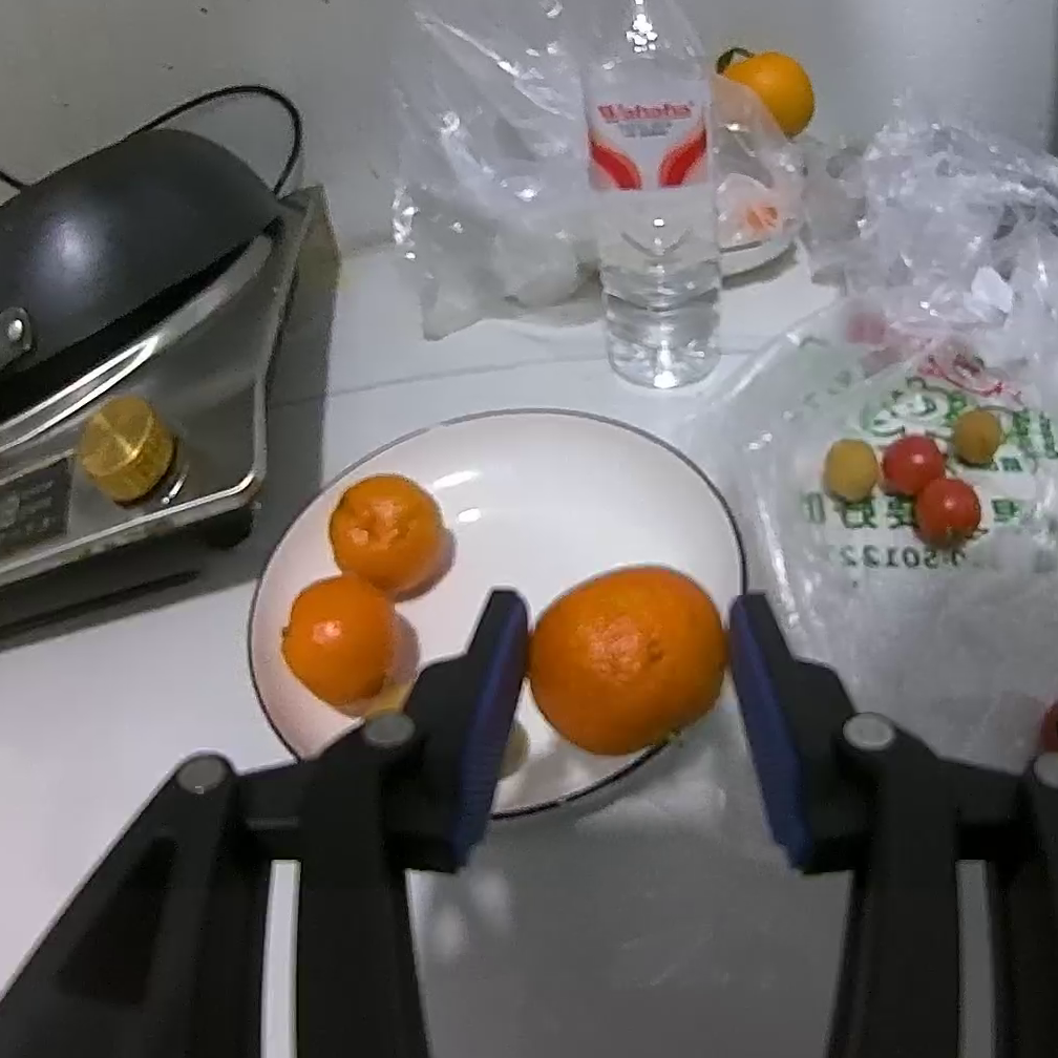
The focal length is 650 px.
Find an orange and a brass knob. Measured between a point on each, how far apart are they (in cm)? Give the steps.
Orange: pixel (630, 651), depth ≈ 10.9 cm
Brass knob: pixel (129, 447), depth ≈ 18.8 cm
Difference in the image plane ≈ 18.8 cm
Depth difference = 18.8 - 10.9 = 7.9 cm
Distance = sqrt(difference in the image plane^2 + depth difference^2) = sqrt(18.8^2 + 7.9^2) = 20.4 cm
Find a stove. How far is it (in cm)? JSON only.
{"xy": [93, 527], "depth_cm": 19.3}
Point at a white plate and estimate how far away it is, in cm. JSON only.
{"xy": [549, 499], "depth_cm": 26.7}
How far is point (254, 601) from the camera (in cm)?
20.2
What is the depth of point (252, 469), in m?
0.212
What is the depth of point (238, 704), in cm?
20.4
